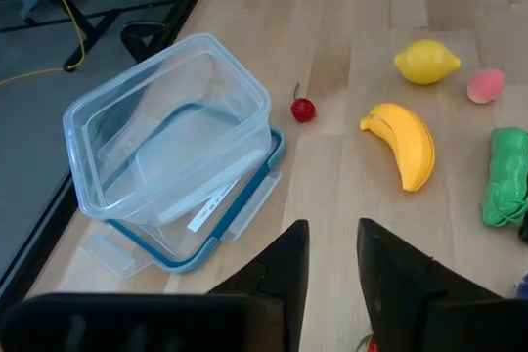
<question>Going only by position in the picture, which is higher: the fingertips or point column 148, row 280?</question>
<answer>the fingertips</answer>
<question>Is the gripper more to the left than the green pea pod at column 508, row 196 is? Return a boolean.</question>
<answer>true</answer>
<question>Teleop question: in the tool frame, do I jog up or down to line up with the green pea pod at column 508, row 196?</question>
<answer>down</answer>
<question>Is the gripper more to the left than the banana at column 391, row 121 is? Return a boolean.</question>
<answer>true</answer>
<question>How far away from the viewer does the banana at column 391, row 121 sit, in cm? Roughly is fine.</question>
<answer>approximately 28 cm</answer>
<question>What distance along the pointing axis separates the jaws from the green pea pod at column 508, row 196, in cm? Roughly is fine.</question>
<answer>approximately 11 cm</answer>
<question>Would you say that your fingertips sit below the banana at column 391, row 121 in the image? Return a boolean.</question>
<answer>true</answer>
